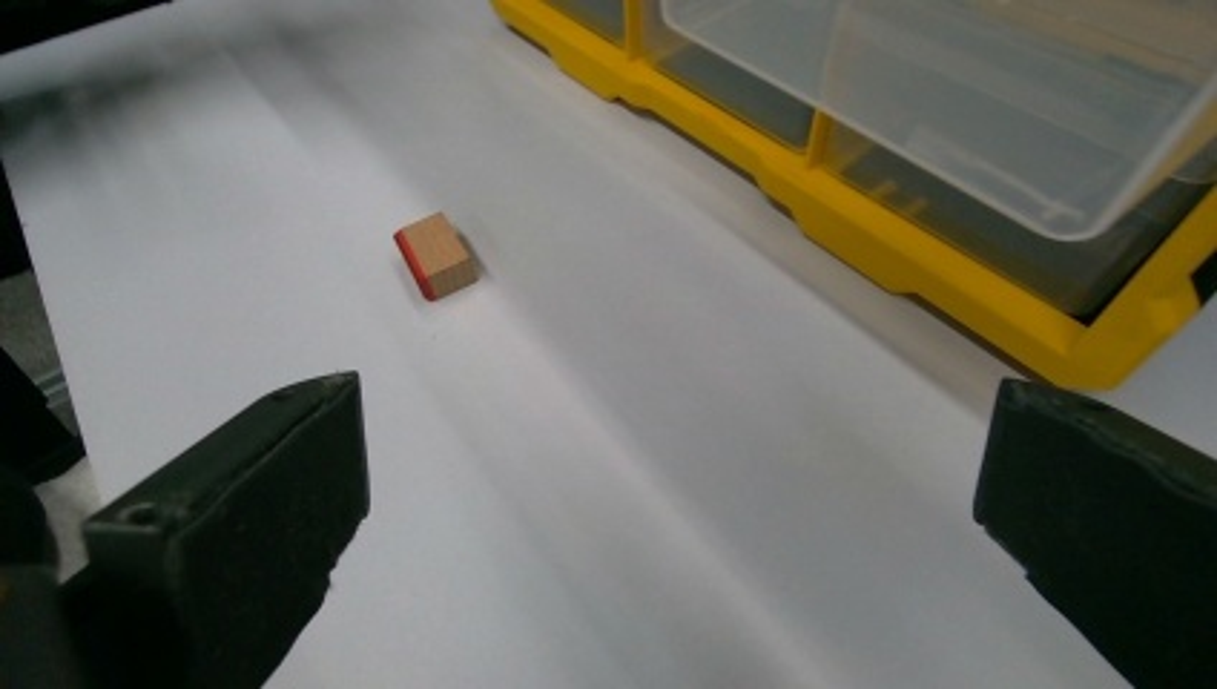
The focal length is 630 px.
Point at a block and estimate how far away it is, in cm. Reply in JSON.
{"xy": [437, 256], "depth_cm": 26.7}
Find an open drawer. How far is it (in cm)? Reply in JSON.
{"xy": [934, 99], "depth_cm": 20.1}
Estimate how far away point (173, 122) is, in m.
0.368
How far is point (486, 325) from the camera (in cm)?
26.3
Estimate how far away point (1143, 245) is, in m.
0.181
